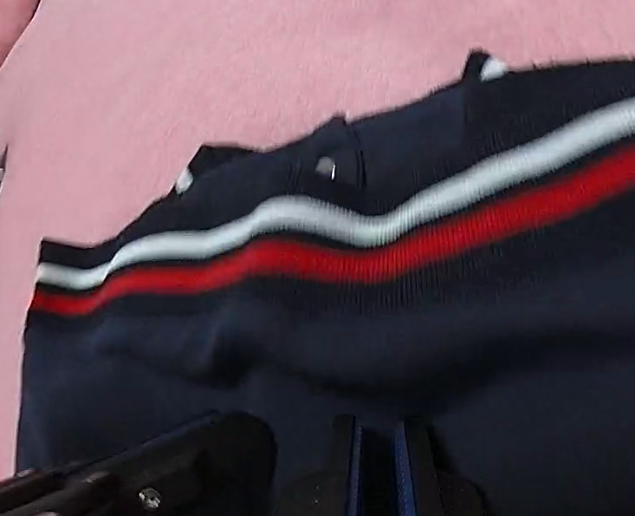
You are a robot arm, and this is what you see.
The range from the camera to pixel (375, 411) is 13 centimetres.
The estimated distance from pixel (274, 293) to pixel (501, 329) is 6 centimetres.
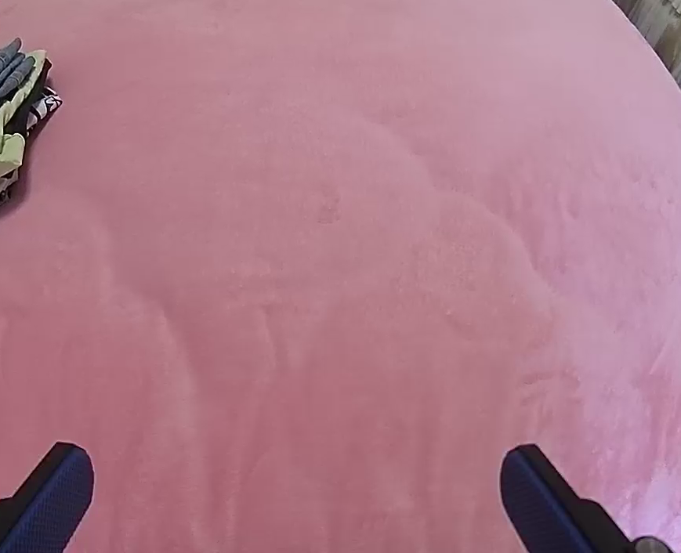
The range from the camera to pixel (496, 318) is 47 centimetres.
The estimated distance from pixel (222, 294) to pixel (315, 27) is 50 centimetres.
